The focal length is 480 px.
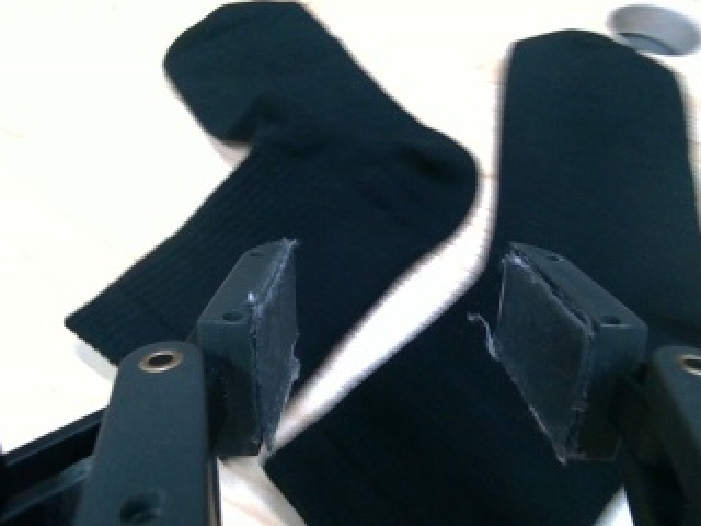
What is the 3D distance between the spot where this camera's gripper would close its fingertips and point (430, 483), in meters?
0.056

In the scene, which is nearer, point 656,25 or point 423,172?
point 423,172

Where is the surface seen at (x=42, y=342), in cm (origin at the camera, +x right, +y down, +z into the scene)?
(-10.0, 2.6, 15.5)

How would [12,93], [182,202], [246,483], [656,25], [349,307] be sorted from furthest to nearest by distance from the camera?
[656,25] → [12,93] → [182,202] → [349,307] → [246,483]

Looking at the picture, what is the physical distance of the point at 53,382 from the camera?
0.485 feet

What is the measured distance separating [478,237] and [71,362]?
0.145 metres

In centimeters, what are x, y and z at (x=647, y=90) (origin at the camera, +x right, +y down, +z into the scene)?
(14.2, -8.2, 22.3)

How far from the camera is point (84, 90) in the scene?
22.5 cm

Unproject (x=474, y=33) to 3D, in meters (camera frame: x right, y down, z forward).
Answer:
(0.066, -0.122, 0.251)

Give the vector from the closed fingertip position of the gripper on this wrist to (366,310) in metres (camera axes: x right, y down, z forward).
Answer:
(-0.006, 0.007, 0.049)

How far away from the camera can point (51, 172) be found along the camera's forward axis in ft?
0.645

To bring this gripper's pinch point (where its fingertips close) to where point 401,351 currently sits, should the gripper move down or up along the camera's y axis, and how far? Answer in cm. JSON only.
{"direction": "down", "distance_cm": 2.0}

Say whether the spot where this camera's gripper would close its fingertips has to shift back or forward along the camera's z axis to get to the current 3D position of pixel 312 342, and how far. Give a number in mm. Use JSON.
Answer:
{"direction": "forward", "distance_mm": 42}

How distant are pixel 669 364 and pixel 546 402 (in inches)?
0.96

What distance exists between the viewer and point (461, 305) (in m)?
0.162

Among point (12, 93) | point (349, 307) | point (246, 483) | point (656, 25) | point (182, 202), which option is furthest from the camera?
point (656, 25)

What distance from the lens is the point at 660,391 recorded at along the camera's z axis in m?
0.064

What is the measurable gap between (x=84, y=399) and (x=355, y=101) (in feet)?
0.528

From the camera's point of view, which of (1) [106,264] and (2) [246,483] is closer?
(2) [246,483]

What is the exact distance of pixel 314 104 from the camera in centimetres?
21.7

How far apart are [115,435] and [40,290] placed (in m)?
0.136

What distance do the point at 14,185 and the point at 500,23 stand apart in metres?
0.248

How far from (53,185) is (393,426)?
0.163 m

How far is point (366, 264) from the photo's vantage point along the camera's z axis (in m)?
0.171

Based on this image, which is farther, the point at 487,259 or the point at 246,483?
the point at 487,259

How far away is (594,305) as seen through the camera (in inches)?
3.06

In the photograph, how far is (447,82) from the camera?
22.9 cm
